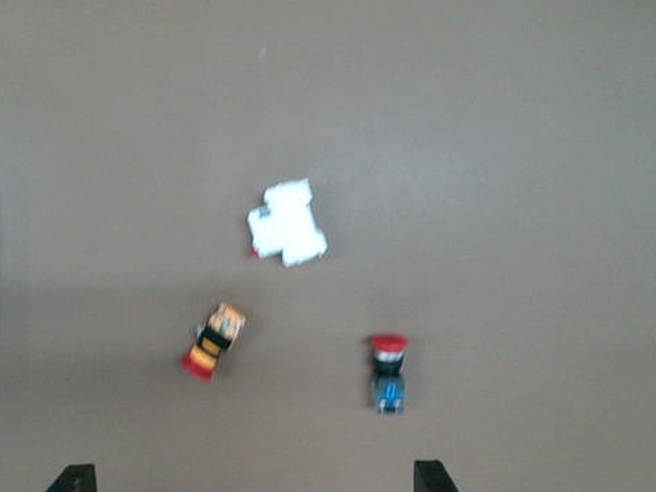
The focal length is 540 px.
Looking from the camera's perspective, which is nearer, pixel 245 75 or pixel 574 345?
pixel 245 75

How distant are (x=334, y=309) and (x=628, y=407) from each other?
350 mm

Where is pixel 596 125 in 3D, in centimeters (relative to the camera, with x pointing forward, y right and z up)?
(59.4, 28.4, 12.7)

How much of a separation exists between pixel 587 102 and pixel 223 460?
1.811 ft

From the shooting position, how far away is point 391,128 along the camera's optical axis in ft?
1.899

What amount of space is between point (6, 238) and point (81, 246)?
82 mm

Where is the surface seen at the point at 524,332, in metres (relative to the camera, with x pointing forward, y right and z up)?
(0.599, 0.215, -0.096)

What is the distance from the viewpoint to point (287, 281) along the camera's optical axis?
22.75 inches

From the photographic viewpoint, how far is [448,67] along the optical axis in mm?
580

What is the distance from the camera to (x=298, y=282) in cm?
57.9

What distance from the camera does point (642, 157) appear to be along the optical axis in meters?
0.599

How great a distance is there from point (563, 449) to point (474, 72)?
426 millimetres

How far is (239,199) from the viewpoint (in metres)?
0.571

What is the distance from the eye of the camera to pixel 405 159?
1.906 ft

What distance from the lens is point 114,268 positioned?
1.850ft

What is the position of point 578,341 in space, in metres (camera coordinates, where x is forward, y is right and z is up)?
(0.604, 0.275, -0.105)

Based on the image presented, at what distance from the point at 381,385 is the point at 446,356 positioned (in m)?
0.086

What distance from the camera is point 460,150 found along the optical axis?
585 mm

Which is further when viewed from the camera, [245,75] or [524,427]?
[524,427]

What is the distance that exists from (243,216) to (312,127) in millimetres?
118

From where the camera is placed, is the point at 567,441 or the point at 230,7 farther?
the point at 567,441
